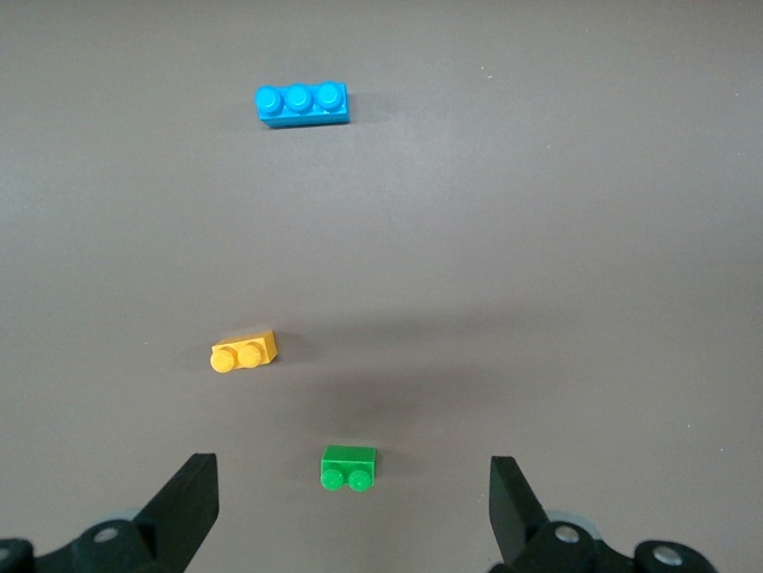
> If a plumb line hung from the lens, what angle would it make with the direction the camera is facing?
approx. 8 degrees
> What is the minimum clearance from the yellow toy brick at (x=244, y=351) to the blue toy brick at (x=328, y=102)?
approx. 228 millimeters
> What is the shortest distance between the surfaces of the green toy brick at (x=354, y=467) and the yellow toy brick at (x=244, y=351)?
approx. 128 millimeters
